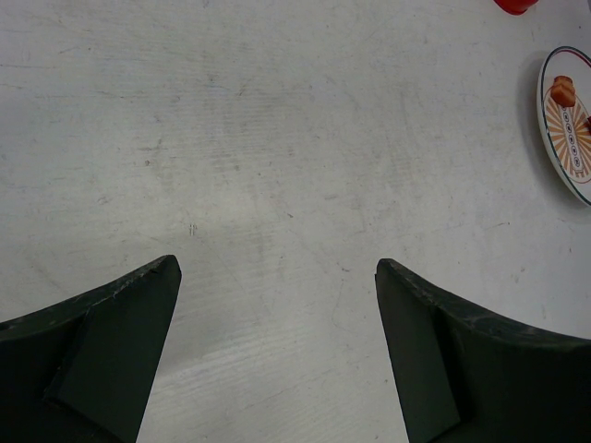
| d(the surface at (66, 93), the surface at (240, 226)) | 4.7 inches. |
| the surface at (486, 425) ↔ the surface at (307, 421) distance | 7.3 inches. |
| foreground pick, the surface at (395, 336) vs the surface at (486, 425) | The surface at (486, 425). |
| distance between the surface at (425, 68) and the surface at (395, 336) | 11.7 inches. |
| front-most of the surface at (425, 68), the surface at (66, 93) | The surface at (66, 93). |
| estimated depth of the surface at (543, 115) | 14.9 inches. |
